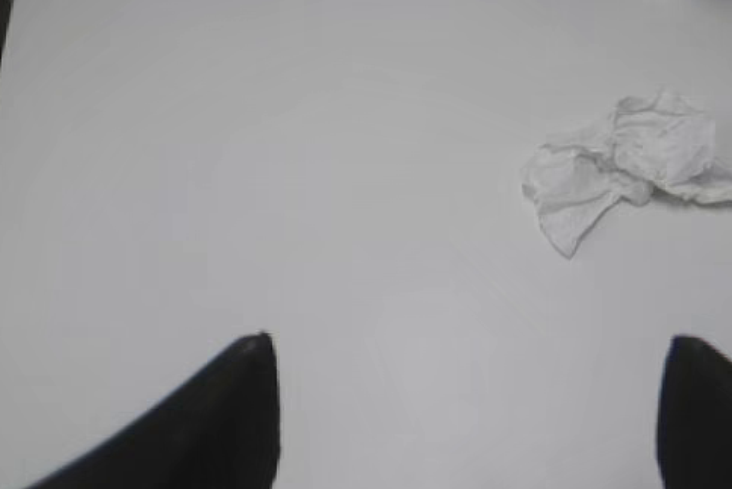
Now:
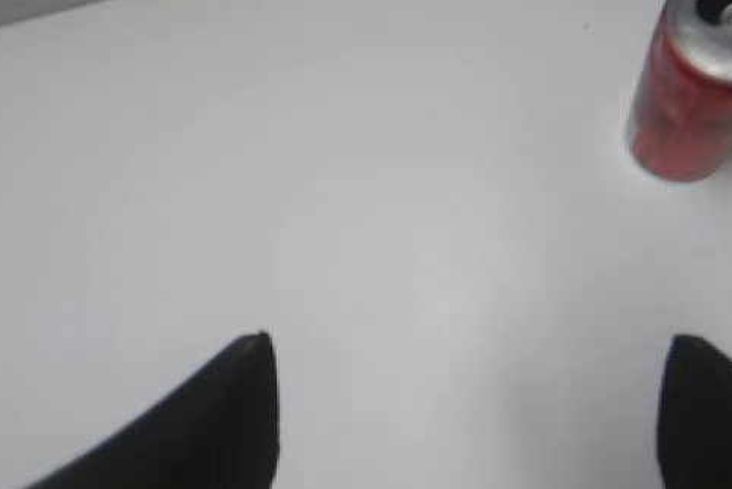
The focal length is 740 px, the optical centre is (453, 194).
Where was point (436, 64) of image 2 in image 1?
out of view
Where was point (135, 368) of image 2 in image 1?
[199, 107]
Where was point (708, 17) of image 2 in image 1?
out of view
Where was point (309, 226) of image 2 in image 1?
[365, 13]
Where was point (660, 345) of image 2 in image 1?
[662, 108]
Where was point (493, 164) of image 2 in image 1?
out of view
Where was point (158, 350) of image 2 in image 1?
[221, 95]
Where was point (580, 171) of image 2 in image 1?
out of view
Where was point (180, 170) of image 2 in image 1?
out of view
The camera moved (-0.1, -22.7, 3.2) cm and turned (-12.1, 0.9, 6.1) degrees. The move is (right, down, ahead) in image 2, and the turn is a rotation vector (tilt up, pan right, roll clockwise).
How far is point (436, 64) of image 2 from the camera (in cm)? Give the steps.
In image 1: out of view, so can't triangulate
Depth by eye ≈ 43.2 cm
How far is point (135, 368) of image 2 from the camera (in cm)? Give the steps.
In image 1: (199, 107)
Lens distortion: small
Corrected for the turn = (199, 107) rotated by (12.1, -0.9, -6.1) degrees = (157, -28)
Shift in y = -28 − 368 = -396 px
Pixels from centre = -28 − 194 = -222 px
Depth = (focal length × move down − pixels from centre × move ahead) ÷ shift = (740 × (-22.7) − (-222) × 3.2) ÷ (-396) = (-16798 − (-710.4)) ÷ (-396) = -16087.6 ÷ (-396) = 40.6 cm
